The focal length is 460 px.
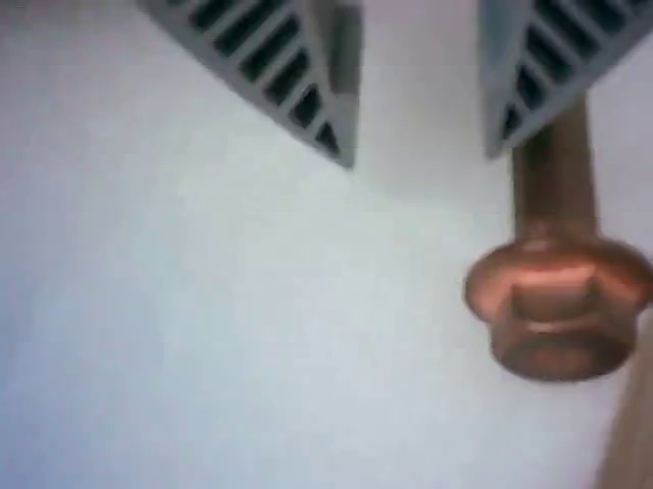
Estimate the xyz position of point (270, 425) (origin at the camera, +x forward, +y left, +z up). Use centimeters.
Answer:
(18.1, 2.2, -7.1)

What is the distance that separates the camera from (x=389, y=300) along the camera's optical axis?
153 mm

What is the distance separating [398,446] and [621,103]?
0.449 feet

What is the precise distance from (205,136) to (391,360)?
0.319 feet

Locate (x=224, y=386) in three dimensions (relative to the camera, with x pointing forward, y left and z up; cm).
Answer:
(17.6, 3.8, -5.4)

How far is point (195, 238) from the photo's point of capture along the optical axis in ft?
0.503

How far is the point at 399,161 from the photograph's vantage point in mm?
135

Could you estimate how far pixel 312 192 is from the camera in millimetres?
142

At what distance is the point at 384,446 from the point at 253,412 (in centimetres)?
5.2

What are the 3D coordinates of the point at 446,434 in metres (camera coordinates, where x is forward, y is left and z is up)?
(0.171, -0.045, -0.070)

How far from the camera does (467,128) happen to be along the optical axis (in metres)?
0.130

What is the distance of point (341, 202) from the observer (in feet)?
0.466

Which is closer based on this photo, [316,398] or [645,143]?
[645,143]

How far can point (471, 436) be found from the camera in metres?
0.170

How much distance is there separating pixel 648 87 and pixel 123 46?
14.4cm

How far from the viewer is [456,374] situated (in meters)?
0.161

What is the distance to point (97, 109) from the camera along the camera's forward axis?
14.1cm

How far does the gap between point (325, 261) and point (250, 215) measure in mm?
29

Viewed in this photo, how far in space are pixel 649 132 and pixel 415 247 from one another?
2.74 inches
